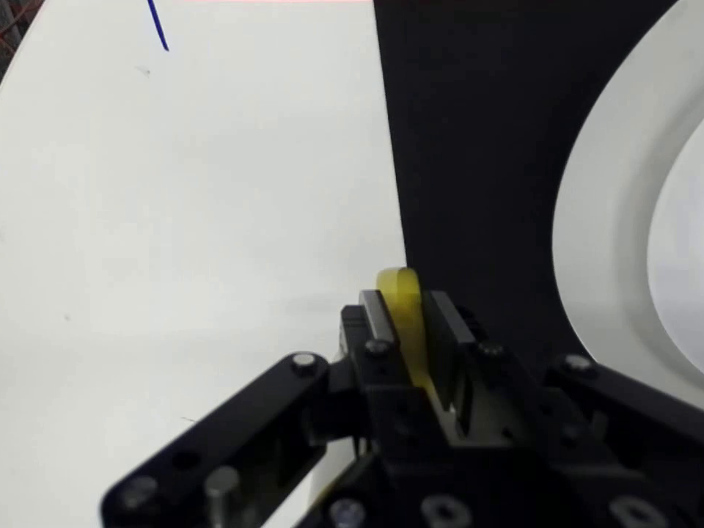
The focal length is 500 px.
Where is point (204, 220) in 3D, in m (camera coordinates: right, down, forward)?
(-0.085, -0.025, 0.280)

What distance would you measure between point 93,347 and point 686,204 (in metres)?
0.35

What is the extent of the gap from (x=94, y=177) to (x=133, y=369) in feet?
0.45

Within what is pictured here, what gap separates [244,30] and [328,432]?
0.19m

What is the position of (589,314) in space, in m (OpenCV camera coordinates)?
(0.112, 0.024, 0.250)

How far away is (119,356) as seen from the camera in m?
0.33

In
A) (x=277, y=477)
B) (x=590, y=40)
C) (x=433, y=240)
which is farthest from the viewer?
(x=433, y=240)

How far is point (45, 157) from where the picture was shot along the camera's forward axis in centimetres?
27.3

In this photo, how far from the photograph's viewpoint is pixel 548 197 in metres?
0.25

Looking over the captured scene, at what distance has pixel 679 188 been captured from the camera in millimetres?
223

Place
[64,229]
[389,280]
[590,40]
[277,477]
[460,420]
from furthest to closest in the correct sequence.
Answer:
1. [64,229]
2. [590,40]
3. [389,280]
4. [460,420]
5. [277,477]

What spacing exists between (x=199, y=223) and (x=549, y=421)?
22.8 cm

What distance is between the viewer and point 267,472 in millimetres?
102

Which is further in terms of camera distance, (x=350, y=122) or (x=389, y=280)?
(x=350, y=122)

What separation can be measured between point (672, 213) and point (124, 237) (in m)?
0.28

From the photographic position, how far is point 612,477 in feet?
0.26

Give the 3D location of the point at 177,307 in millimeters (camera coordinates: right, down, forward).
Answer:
(-111, 28, 310)

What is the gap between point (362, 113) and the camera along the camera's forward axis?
246mm

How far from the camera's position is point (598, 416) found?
117mm

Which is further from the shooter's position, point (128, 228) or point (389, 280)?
point (128, 228)

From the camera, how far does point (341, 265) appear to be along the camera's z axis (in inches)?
11.16

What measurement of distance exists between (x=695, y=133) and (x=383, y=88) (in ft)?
0.42

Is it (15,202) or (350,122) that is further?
(15,202)
